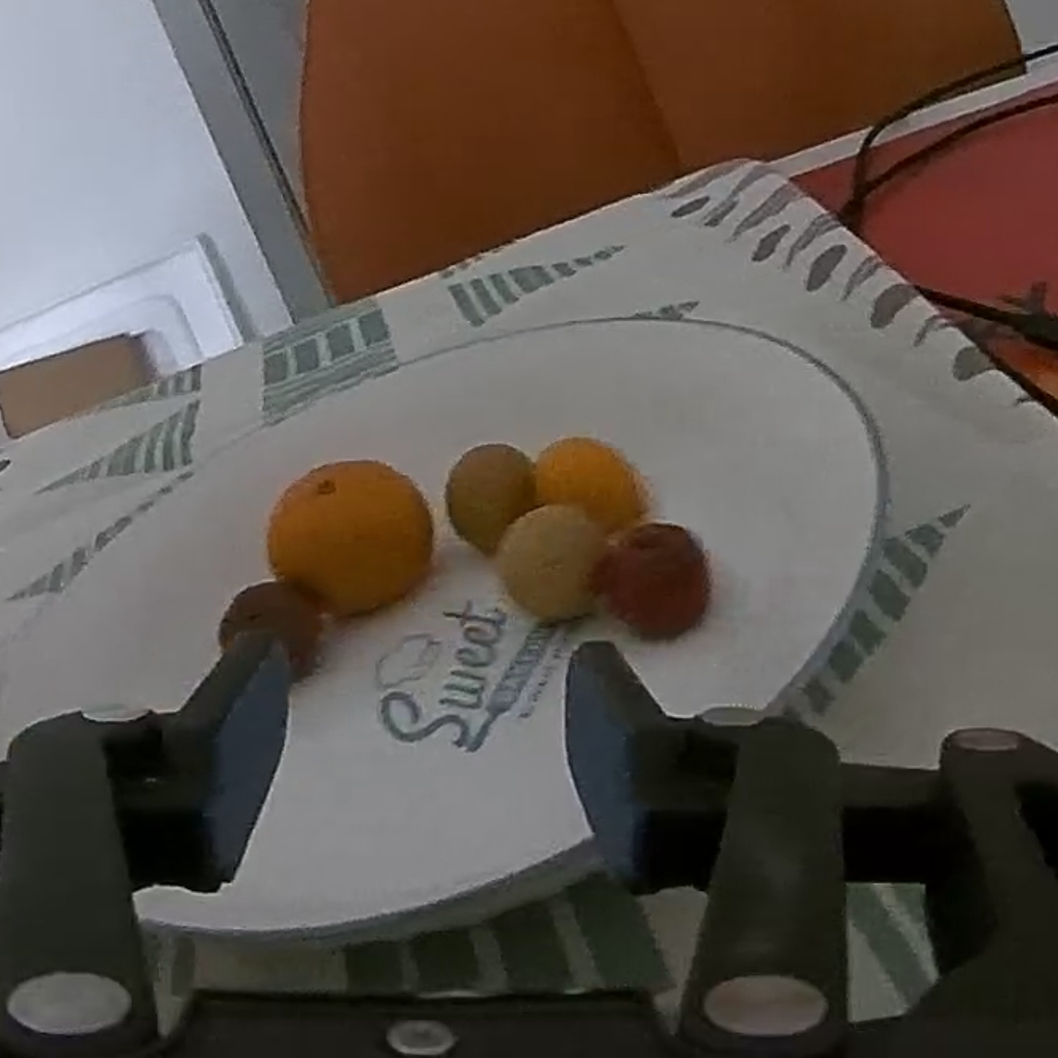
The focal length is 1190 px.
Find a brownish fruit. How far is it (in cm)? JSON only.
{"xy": [655, 580], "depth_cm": 25.0}
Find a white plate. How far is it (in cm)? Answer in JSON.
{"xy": [426, 788], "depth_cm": 24.1}
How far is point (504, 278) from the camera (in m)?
0.509
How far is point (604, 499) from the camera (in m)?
0.288
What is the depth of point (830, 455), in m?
0.242
